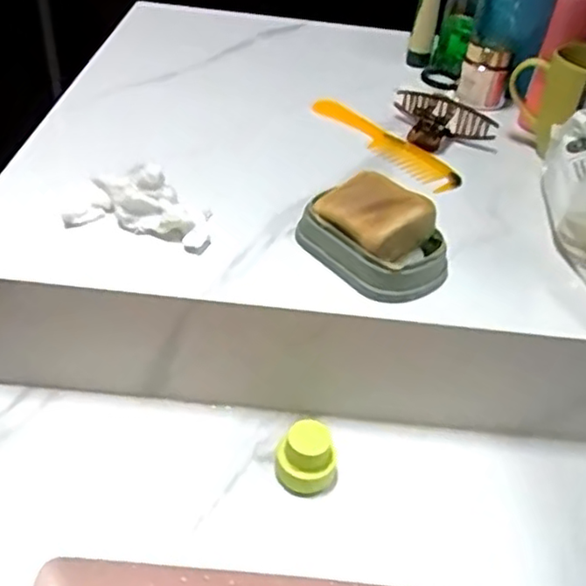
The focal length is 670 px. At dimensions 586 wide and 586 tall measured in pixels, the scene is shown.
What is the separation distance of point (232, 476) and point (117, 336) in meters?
0.140

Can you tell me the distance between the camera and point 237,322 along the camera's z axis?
502mm

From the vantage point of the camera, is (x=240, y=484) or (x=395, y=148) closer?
(x=240, y=484)

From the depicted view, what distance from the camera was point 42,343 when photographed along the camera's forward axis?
0.536 meters

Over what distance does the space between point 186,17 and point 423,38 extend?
359 millimetres

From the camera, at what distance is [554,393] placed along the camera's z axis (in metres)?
0.556

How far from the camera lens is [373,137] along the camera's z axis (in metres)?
0.730

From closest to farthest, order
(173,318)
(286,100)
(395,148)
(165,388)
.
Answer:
(173,318), (165,388), (395,148), (286,100)

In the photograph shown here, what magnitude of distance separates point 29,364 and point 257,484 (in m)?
0.209

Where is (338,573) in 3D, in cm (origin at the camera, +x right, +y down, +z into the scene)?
(3.3, 20.0, 48.3)

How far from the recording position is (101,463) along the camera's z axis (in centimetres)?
54.0

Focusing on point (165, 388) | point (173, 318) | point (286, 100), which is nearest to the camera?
point (173, 318)

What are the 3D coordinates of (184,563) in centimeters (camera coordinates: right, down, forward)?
(-7.5, 18.8, 47.2)

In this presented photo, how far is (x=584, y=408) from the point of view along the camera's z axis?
1.867ft

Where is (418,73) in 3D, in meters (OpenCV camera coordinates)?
(0.166, -0.290, 0.887)

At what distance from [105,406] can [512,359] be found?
34.1cm

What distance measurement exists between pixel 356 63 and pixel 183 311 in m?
0.500

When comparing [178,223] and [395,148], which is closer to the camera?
[178,223]

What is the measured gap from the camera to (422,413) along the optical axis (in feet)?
1.865

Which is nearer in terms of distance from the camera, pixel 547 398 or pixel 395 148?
pixel 547 398

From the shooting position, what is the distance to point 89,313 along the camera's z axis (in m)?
0.519

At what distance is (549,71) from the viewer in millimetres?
712

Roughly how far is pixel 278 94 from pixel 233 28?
0.743 feet
